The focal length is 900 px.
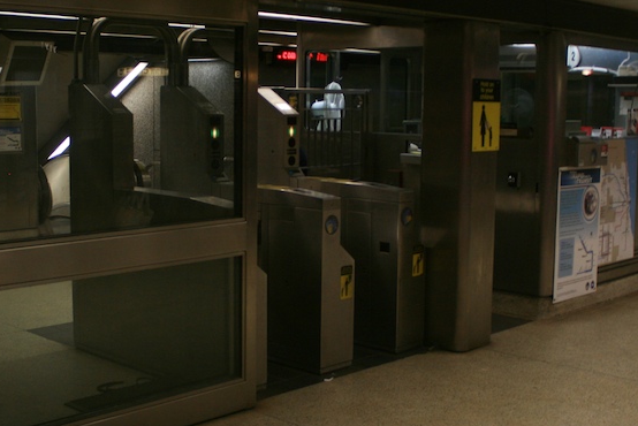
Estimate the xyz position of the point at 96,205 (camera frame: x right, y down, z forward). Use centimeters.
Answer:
(-111, -4, 450)

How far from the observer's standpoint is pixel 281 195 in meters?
5.78

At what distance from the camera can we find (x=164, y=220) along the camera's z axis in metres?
4.67

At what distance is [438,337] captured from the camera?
6.20m

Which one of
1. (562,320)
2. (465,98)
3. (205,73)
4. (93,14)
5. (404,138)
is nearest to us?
(93,14)

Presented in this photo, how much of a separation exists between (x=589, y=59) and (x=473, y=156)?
311cm

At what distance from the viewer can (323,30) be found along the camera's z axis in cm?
802

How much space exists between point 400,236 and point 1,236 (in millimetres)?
2778

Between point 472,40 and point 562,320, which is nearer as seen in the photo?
point 472,40

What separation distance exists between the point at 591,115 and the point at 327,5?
3776 mm

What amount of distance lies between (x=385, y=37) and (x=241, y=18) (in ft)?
11.3

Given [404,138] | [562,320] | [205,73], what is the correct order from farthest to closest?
[404,138]
[562,320]
[205,73]

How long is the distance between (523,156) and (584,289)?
1259 millimetres

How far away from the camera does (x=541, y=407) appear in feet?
16.5

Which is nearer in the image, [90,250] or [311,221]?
[90,250]

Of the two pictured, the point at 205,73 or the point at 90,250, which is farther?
the point at 205,73

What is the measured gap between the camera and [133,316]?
480 cm

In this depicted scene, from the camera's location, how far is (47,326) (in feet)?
16.3

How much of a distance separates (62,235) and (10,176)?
0.35 meters

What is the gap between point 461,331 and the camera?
608cm

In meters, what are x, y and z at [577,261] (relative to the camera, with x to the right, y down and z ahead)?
(2.09, 0.39, 7.31)

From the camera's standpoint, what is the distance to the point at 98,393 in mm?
4576

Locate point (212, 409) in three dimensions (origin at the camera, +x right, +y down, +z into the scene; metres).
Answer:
(-0.56, 1.02, 4.72)
